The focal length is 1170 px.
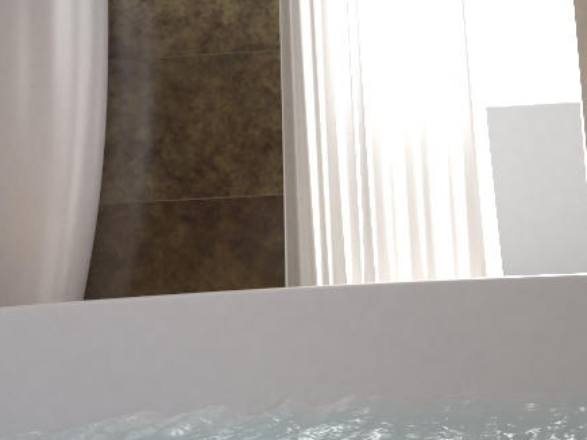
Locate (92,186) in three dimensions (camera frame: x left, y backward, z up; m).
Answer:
(0.46, -2.69, 0.08)

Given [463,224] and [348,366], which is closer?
[348,366]

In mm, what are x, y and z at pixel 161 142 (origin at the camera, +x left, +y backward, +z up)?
(329, -2907, 195)

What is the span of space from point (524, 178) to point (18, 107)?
326 cm

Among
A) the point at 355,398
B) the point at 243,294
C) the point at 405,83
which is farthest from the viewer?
the point at 405,83

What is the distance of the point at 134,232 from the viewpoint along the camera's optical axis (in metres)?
2.92

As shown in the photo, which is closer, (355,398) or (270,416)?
(270,416)

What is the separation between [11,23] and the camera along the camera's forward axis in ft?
8.23

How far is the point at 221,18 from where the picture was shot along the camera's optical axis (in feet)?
9.47

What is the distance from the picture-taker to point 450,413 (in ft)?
4.24

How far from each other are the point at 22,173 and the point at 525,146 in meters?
3.25

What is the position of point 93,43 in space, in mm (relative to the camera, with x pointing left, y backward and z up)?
(458, -2644, 403)

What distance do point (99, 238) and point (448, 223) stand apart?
2.82 ft

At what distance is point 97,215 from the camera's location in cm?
293

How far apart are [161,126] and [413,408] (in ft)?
5.49

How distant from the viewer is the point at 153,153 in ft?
9.55

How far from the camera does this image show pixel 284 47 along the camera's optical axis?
2.82 m

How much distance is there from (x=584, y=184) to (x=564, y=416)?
421 centimetres

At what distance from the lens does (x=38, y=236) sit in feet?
8.45

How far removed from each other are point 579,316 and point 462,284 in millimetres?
147

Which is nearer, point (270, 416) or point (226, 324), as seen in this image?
point (270, 416)

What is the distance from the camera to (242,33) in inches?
113

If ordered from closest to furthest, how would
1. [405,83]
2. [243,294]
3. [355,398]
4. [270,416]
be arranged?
[270,416], [355,398], [243,294], [405,83]
